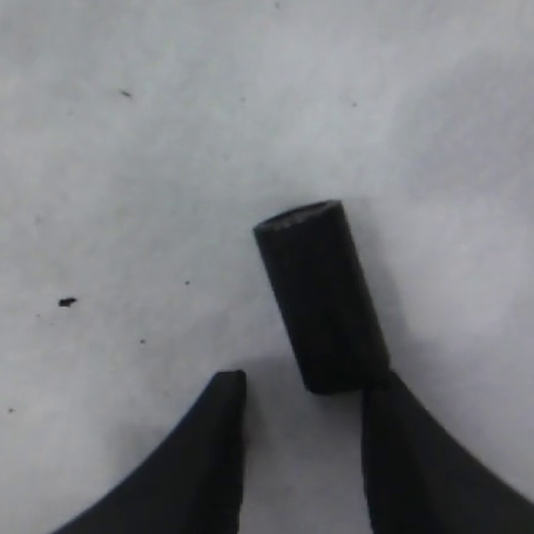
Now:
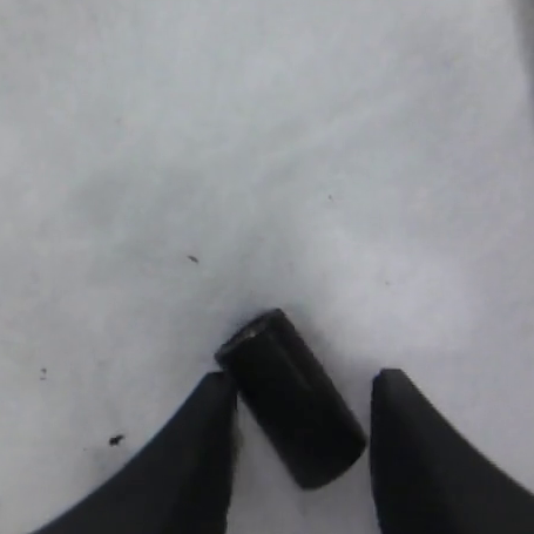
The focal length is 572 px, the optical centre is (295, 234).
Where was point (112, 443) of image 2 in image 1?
[61, 304]
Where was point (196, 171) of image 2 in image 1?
out of view
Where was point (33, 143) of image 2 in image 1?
out of view
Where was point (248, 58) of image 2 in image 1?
out of view
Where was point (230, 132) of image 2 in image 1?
out of view
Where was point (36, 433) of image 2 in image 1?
out of view
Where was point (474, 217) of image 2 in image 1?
out of view
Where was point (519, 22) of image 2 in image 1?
out of view
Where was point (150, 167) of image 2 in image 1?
out of view
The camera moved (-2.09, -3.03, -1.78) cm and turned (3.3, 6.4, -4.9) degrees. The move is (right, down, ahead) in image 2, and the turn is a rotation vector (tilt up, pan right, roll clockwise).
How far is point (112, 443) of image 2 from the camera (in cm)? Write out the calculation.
In image 1: (61, 304)
Lens distortion: small
Without the rotation = (61, 304) rotated by (-3.3, -6.4, 4.9) degrees = (-27, 318)
Disparity in x = -27 - 112 = -139 px
Pixels from centre = -27 - 295 = -322 px
Depth = (focal length × move right - pixels from centre × move ahead) / disparity = (572 × (-2.09) - (-322) × (-1.78)) / (-139) = (-1195.48 - 573.16) / (-139) = -1768.64 / (-139) = 12.7 cm
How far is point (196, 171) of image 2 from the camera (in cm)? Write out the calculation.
In image 1: out of view, so can't triangulate
Depth ≈ 12.4 cm
